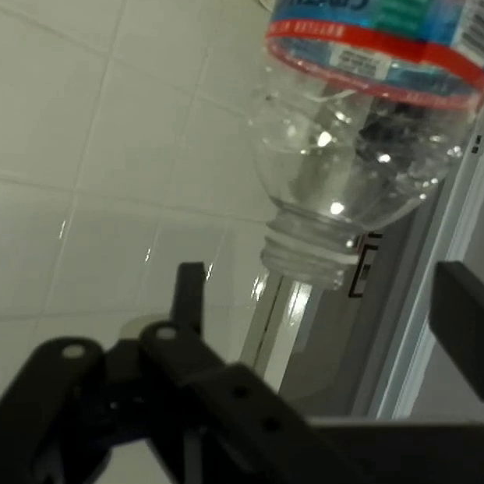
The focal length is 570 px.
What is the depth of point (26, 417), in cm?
9.5
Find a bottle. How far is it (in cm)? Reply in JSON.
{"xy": [398, 1], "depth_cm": 13.0}
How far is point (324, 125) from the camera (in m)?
0.143
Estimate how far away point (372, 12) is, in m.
0.131
